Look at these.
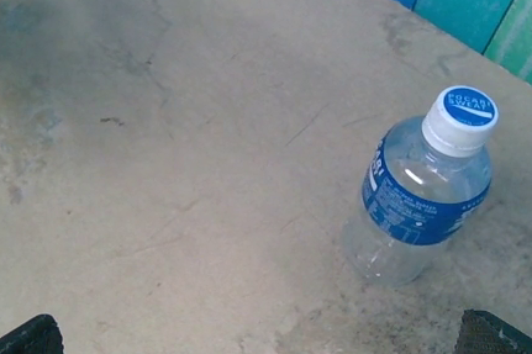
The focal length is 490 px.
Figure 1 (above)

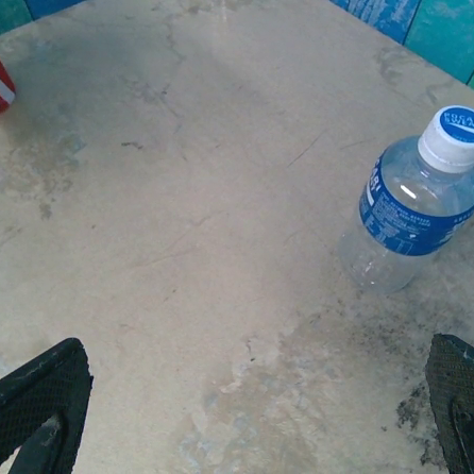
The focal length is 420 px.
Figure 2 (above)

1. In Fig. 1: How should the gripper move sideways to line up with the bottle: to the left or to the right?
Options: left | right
right
